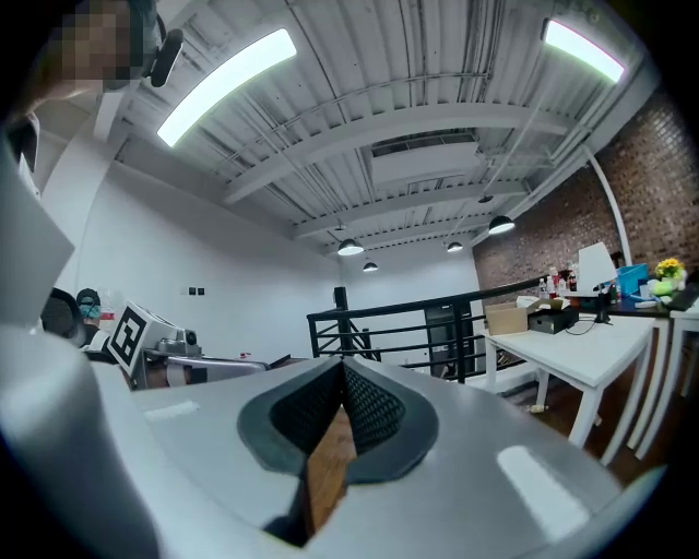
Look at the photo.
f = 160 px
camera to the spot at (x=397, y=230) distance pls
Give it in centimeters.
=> 505.3 cm
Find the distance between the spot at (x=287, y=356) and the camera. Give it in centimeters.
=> 310.9 cm
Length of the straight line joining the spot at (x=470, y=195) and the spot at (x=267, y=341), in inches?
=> 189.1 in
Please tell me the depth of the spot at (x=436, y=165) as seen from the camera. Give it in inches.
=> 72.9 in
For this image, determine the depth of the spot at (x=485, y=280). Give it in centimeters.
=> 504.4 cm
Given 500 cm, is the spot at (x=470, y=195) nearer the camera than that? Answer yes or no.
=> yes
